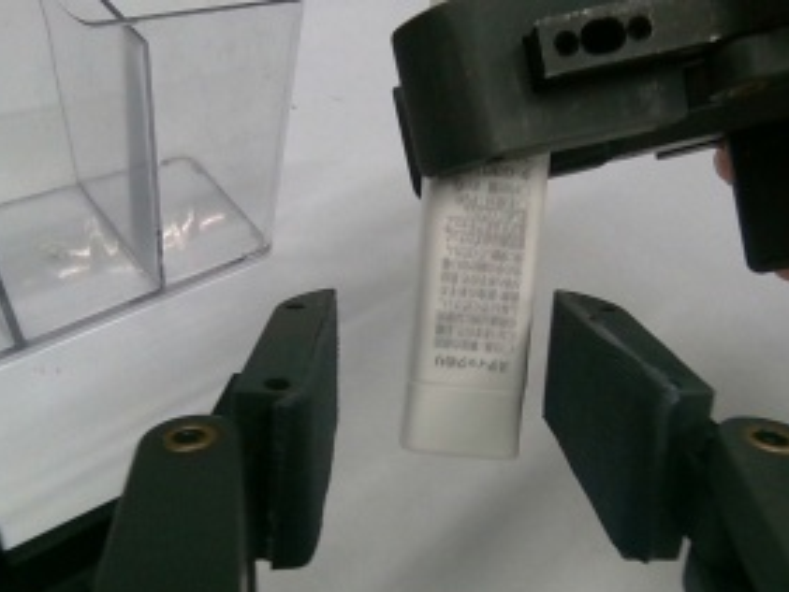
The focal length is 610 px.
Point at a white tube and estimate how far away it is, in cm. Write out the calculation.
Location: (481, 203)
Edge pixels: (420, 299), (529, 309)
Span in the image = √((529 - 420)² + (309 - 299)²) = 109 px
Physical span ≈ 1.8 cm
Distance = focal length · physical span / span in the image = 610 · 1.8 / 109 = 10.1 cm
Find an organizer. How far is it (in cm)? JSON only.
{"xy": [43, 133], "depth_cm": 12.5}
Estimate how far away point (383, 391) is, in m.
0.188
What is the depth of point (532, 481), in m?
0.182
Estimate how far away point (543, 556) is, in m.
0.168
